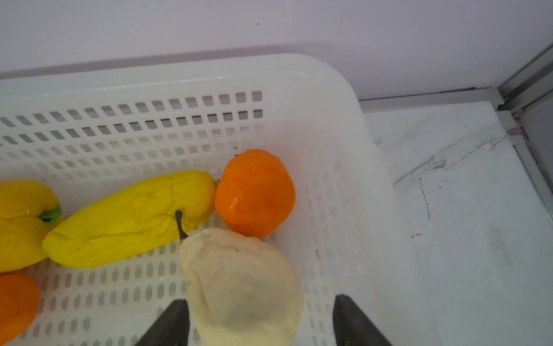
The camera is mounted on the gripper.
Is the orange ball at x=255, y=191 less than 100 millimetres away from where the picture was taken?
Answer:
no
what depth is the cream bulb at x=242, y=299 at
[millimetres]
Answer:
125 millimetres
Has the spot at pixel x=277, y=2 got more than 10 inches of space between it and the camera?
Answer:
no
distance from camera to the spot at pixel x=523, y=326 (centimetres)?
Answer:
20.2 centimetres
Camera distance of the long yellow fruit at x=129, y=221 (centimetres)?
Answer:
15.5 centimetres
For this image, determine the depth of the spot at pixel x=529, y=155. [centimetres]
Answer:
28.3 centimetres
